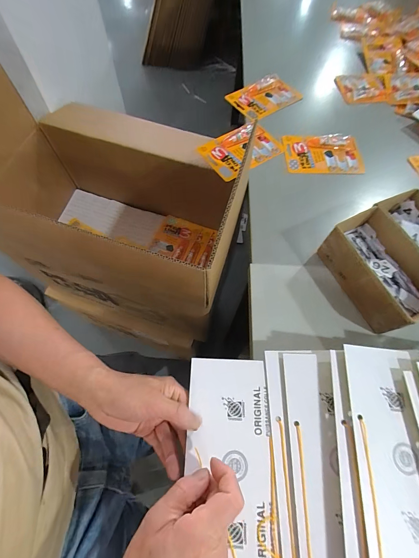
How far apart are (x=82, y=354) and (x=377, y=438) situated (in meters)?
0.335

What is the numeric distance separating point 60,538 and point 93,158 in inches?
26.09

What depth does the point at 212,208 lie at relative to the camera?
26.84 inches

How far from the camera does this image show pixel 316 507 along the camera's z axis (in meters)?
0.271

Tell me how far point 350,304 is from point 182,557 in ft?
1.196

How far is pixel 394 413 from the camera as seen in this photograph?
290mm

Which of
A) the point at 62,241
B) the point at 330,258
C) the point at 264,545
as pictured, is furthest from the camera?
the point at 330,258

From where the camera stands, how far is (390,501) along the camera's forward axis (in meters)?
0.258

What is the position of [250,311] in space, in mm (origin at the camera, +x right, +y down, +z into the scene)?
(63, 50, 410)

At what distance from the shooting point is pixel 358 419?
11.20 inches

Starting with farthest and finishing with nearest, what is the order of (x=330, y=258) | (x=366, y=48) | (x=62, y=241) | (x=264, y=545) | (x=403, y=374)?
(x=366, y=48), (x=330, y=258), (x=62, y=241), (x=403, y=374), (x=264, y=545)

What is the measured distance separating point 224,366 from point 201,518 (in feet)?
0.490

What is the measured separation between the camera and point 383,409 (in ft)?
0.958

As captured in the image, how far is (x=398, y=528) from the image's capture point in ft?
0.819

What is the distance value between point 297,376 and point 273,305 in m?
0.122

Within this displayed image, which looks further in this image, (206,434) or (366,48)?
(366,48)

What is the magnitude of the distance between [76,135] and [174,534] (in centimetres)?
67.8

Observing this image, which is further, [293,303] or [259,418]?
[293,303]

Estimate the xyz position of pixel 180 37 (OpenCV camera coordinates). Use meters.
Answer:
(-0.136, -1.121, 1.239)

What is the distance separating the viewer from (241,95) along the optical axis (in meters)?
0.586

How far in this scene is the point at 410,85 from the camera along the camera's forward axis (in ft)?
2.001

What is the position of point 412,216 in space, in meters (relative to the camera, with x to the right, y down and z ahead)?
(0.324, -0.100, 0.427)

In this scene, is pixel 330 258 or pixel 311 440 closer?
pixel 311 440
